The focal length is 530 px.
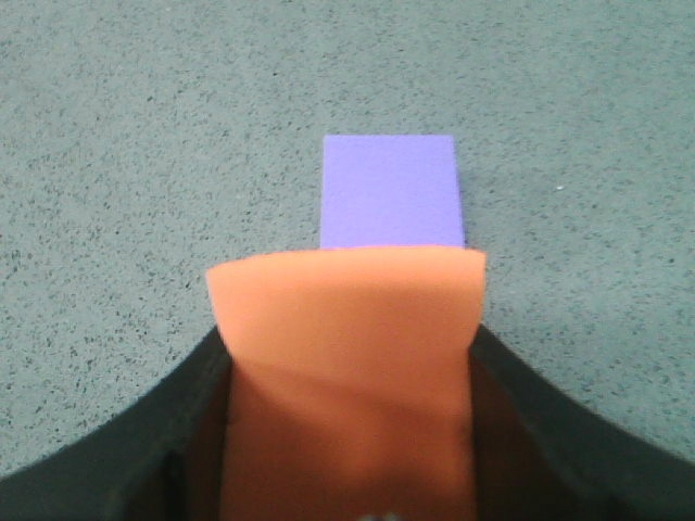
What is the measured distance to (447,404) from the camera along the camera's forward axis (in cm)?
10.1

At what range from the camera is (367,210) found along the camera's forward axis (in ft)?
0.750

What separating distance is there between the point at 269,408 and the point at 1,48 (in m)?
0.384

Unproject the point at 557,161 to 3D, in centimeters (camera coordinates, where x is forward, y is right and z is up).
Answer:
(31.1, 12.1, 4.4)

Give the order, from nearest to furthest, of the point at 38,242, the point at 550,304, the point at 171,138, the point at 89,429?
the point at 89,429
the point at 550,304
the point at 38,242
the point at 171,138

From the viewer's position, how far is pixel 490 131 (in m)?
0.322

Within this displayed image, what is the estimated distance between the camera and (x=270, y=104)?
337 mm

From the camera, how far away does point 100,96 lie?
344 mm

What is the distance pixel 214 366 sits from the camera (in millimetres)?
97

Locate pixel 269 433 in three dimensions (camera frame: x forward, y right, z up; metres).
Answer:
(0.099, -0.014, -0.036)

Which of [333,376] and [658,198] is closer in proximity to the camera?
[333,376]

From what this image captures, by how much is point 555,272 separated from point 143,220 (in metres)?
0.224

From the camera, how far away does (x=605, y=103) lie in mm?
330

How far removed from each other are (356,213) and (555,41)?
221mm

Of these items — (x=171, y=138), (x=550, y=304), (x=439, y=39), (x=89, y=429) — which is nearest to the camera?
(x=89, y=429)

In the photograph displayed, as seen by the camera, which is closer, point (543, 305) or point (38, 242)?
point (543, 305)

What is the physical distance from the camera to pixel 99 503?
0.197 ft

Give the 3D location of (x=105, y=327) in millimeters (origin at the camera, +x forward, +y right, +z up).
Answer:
(269, -122, -46)

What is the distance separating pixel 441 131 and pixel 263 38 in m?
0.142

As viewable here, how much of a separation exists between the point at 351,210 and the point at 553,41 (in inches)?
8.69

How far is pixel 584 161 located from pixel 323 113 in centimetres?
15.8

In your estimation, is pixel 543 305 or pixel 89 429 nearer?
pixel 89 429

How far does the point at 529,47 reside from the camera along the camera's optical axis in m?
0.356
